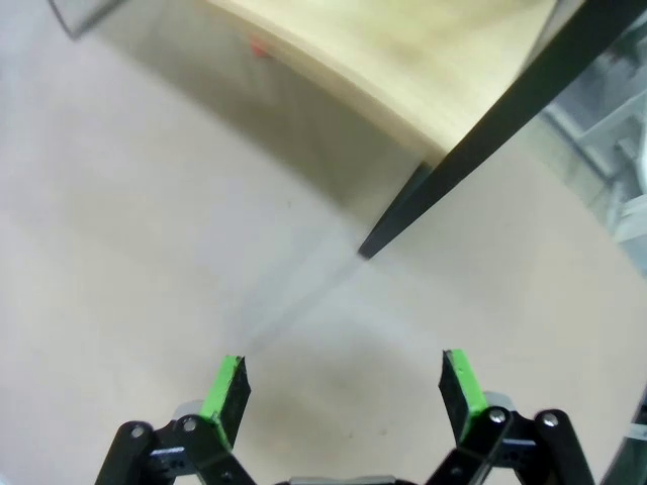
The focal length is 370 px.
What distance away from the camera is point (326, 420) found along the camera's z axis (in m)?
0.259

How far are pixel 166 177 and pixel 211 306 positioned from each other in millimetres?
114

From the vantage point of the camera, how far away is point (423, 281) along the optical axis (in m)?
0.289

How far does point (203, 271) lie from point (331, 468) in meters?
0.184

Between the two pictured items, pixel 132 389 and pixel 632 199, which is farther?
pixel 632 199

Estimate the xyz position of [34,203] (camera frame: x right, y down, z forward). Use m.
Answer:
(-0.264, -0.043, 0.261)

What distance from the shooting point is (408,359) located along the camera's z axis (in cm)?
27.6

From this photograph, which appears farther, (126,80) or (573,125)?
(573,125)

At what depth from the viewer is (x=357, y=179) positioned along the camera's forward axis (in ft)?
0.978

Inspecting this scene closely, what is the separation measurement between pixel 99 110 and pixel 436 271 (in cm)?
34.0

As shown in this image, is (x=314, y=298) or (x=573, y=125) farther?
(x=573, y=125)

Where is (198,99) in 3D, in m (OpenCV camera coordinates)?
(-0.110, -0.135, 0.296)

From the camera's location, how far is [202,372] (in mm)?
256

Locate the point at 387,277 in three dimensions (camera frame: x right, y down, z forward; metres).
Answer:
(0.052, 0.021, 0.286)

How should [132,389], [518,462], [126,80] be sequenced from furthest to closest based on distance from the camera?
1. [126,80]
2. [132,389]
3. [518,462]

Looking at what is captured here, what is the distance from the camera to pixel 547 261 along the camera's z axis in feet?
1.010

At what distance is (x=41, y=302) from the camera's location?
0.812 feet

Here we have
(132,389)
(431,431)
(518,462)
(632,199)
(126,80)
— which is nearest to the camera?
(518,462)

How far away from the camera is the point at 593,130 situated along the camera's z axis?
132.7 cm

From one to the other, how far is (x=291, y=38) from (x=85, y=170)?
0.243 meters

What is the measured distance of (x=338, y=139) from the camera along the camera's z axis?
303 millimetres

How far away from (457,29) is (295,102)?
0.610 feet

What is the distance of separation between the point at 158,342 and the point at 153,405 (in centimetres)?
5.2
